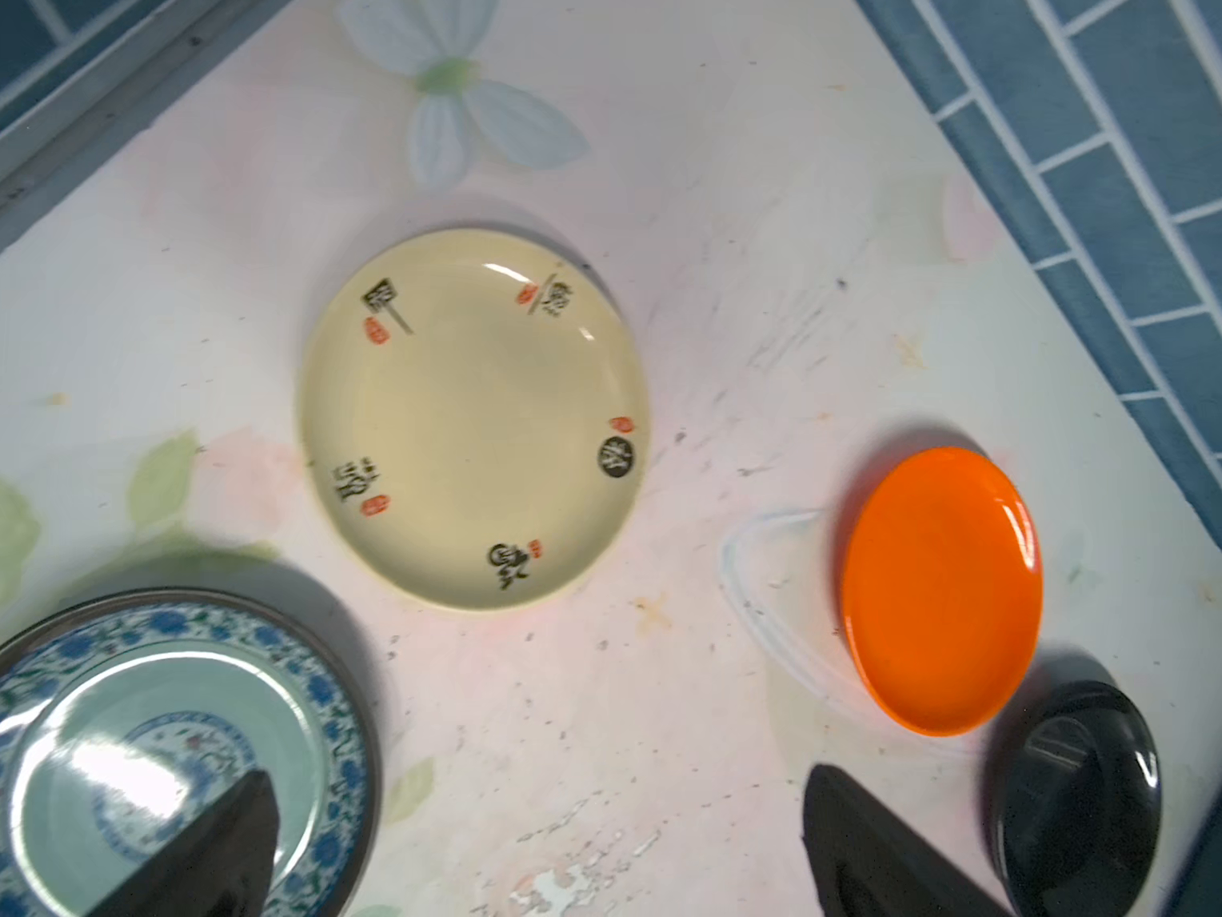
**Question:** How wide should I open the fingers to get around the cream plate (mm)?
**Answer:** 155 millimetres

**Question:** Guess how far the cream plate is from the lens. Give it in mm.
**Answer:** 246 millimetres

